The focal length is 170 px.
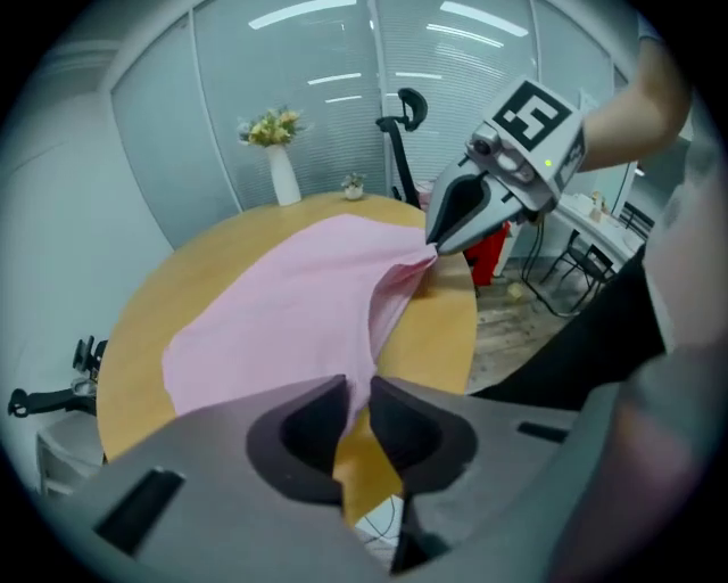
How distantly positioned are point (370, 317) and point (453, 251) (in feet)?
0.371

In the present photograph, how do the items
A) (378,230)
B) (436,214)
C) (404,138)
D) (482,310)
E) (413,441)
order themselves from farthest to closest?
1. (482,310)
2. (404,138)
3. (378,230)
4. (436,214)
5. (413,441)

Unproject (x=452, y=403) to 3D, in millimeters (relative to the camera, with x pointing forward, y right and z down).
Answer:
(61, 39, 48)

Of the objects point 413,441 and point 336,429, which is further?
point 336,429

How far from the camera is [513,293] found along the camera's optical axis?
106.3cm

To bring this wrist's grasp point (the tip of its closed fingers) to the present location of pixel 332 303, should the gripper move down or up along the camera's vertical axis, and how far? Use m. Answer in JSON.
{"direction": "up", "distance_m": 0.040}

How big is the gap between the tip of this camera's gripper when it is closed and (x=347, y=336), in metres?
0.052

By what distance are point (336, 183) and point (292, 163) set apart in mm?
313

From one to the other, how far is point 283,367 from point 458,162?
10.87 inches

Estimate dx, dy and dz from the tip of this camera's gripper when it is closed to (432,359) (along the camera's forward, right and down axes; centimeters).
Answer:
(4.4, 6.2, 1.3)

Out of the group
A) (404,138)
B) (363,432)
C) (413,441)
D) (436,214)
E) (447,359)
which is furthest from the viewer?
(404,138)

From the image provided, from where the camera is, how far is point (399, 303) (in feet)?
0.662

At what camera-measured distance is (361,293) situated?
0.188 m

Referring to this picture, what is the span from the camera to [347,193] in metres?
0.526

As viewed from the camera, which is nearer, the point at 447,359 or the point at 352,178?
the point at 447,359

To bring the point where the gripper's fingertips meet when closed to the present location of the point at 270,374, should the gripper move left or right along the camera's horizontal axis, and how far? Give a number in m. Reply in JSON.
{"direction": "left", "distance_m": 0.091}

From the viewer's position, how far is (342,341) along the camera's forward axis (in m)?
0.154

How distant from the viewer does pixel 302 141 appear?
812mm

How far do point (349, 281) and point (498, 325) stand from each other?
4.033 ft

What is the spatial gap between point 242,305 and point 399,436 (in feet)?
0.710

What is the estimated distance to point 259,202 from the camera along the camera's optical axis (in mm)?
1065

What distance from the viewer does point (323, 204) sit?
547mm

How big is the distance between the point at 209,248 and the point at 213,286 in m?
0.260

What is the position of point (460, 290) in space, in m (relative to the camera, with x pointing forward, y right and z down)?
(0.216, 0.136, 0.000)

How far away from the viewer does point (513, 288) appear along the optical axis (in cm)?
107.8

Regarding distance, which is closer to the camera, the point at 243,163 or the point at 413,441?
the point at 413,441

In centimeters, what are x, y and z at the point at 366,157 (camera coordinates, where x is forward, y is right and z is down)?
(90.2, 3.7, -82.6)
